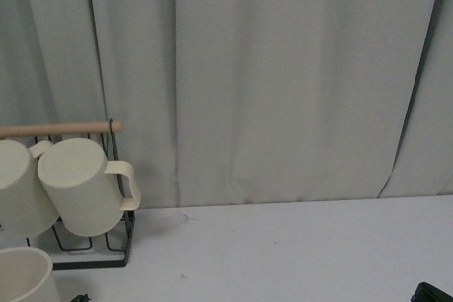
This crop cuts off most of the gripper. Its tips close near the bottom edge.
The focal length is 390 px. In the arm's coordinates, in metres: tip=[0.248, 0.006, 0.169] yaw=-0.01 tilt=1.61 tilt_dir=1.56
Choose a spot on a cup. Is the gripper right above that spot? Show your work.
Cup: at (3, 292)
Going straight down, the gripper lands: below the picture
Gap right in the picture ≈ -0.231 m
Gap up in the picture ≈ 0.253 m
Picture right, in the arm's axes = (cos(yaw), sin(yaw)) = (cos(-0.01), sin(-0.01)) = (1.000, -0.010)
Picture up, in the arm's axes = (-sin(yaw), cos(yaw)) = (0.010, 1.000)
Move = gap right × picture right + gap up × picture up = -0.231 × (1.000, -0.010) + 0.253 × (0.010, 1.000) = (-0.228, 0.255) m
Target = tip + move = (0.248, 0.006) + (-0.228, 0.255) = (0.020, 0.261) m
Distance to move = √((-0.228)² + 0.255²) = 0.342 m
Lined up (within 0.02 m)? 0.342 ≥ 0.02, so no
